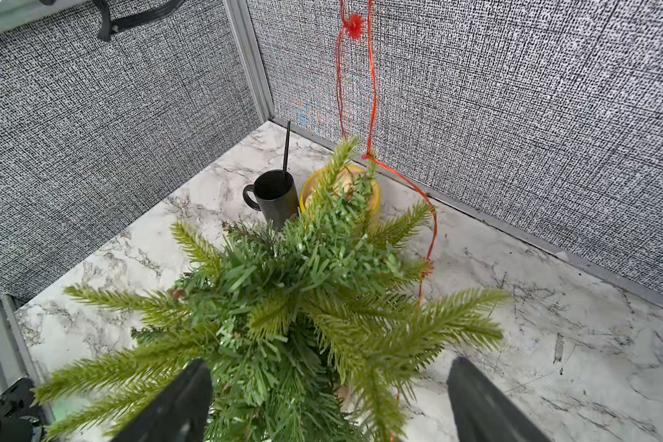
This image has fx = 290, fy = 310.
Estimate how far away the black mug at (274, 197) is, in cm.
57.3
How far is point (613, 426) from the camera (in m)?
0.373
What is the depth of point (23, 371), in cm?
50.6
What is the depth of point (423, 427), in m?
0.394
